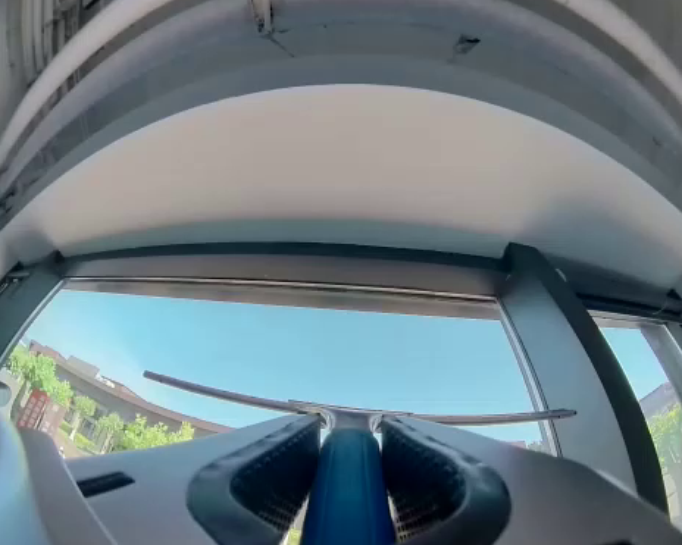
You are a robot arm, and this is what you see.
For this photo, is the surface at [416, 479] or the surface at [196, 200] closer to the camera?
The surface at [416, 479] is closest.
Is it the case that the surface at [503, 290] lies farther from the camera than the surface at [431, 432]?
yes
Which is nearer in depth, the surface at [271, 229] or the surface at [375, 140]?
It looks like the surface at [375, 140] is nearer.
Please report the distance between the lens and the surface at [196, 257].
Its depth is about 494 millimeters.
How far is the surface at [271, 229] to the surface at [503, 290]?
527 millimeters
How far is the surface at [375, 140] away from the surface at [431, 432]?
My estimate is 400 millimeters.
